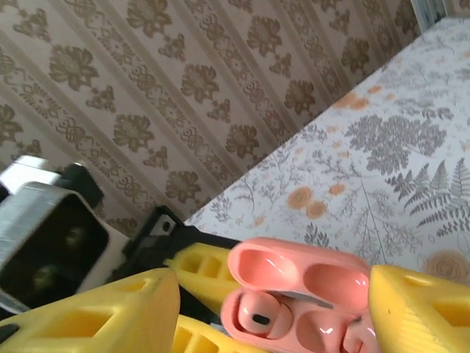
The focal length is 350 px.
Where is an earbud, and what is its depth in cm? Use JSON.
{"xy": [265, 317], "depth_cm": 12.9}
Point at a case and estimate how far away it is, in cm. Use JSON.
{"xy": [321, 283], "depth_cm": 13.3}
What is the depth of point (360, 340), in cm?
12.3
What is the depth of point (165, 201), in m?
0.655
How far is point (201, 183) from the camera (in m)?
0.669
